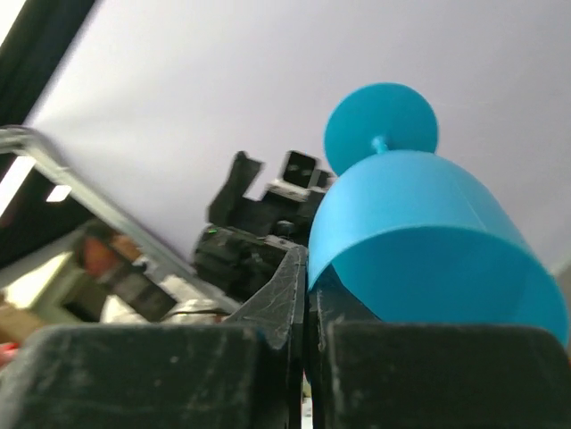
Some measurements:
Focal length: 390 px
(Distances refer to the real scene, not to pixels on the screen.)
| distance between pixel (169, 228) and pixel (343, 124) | 64.2 cm |
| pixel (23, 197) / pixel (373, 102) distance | 393.3 cm |
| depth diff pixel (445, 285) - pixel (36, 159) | -63.1 cm |
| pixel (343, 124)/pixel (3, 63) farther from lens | pixel (3, 63) |
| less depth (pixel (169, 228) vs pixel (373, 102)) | pixel (373, 102) |
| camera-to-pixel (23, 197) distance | 344.1 cm |
